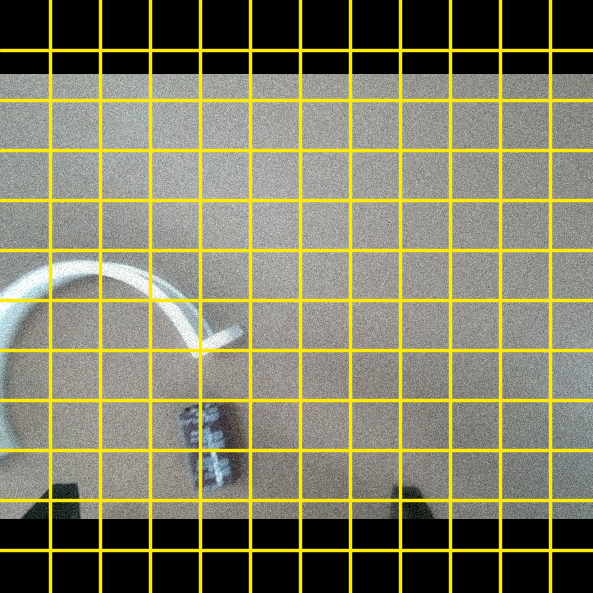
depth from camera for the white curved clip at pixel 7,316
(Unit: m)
0.333
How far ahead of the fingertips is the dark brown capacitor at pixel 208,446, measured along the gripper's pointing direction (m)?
0.135
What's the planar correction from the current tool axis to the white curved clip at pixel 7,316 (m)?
left by 0.155 and up by 0.046
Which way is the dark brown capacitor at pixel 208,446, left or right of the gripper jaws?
left
